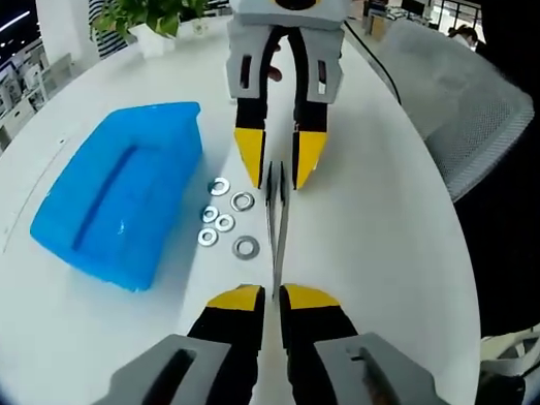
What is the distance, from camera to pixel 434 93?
24.7cm

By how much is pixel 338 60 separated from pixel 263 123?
0.074 meters

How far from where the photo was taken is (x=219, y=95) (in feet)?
0.965

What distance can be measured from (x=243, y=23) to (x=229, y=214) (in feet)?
0.479

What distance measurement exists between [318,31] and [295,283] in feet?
0.586

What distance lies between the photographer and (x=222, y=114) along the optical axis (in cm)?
26.1

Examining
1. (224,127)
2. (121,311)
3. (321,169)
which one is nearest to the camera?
(121,311)

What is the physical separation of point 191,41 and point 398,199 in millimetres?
808

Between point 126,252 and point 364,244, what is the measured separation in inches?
6.37

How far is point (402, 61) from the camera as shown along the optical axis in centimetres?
31.5

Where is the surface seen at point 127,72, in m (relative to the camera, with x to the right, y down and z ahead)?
(-0.411, -0.361, 0.441)

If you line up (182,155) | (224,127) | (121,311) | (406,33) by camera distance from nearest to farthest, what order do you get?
1. (121,311)
2. (182,155)
3. (224,127)
4. (406,33)

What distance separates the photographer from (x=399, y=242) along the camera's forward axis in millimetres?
152

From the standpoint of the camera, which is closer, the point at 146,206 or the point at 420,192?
the point at 146,206

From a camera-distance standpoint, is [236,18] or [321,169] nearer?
[236,18]

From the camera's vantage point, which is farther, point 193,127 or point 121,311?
point 193,127

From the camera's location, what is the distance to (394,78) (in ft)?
1.088

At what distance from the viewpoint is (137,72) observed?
0.423 meters

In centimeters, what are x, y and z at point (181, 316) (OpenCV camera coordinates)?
(-5.9, 7.7, 12.2)

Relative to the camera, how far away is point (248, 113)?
14.4 centimetres

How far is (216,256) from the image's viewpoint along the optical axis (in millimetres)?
150

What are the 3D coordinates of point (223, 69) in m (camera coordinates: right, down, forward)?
(-0.093, -0.260, 0.366)

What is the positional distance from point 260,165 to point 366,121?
17.8 centimetres
